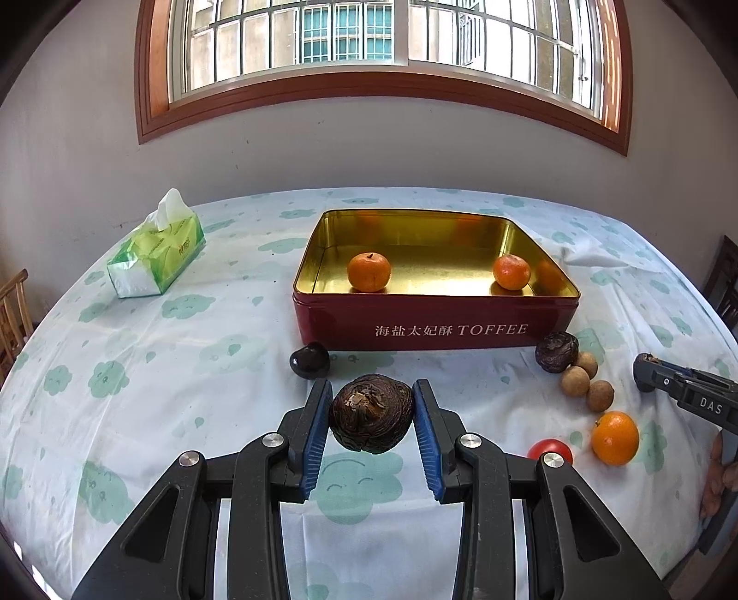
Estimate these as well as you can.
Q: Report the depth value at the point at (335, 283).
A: roughly 0.286 metres
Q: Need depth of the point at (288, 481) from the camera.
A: roughly 0.067 metres
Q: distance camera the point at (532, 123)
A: roughly 0.549 metres
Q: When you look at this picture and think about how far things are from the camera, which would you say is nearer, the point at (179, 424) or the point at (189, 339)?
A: the point at (179, 424)
